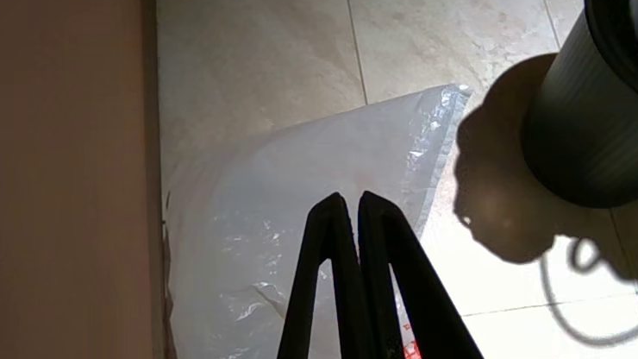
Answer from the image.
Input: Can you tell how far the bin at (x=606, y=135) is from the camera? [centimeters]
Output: 61.8
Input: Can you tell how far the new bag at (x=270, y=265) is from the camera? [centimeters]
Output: 47.1
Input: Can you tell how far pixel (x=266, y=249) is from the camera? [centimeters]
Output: 47.7
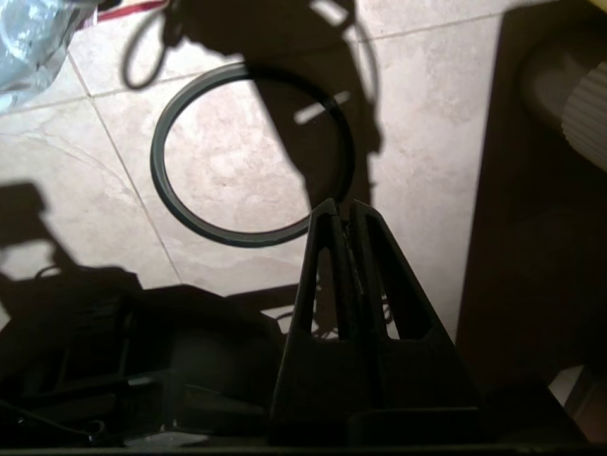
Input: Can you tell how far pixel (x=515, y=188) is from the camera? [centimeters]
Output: 64.4
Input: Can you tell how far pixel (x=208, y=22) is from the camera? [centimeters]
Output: 43.0
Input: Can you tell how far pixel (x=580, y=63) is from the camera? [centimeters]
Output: 43.8
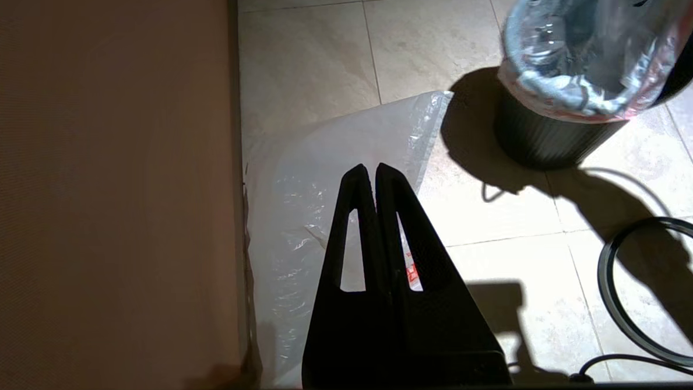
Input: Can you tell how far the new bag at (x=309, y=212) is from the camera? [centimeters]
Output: 47.5
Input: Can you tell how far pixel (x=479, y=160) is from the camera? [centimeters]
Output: 79.1
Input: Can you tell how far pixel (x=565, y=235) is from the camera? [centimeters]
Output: 73.4
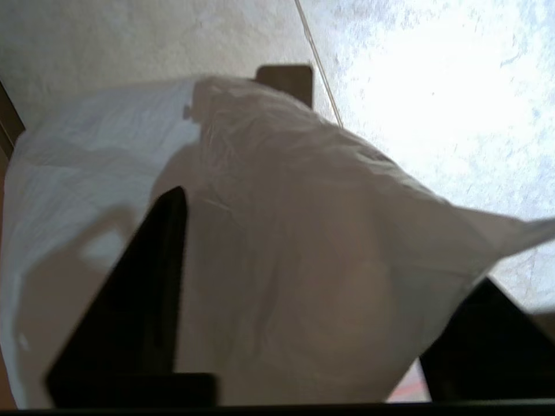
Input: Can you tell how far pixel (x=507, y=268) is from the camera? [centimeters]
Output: 36.8
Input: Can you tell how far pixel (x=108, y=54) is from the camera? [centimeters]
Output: 35.8
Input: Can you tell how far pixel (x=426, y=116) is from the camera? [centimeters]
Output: 33.8
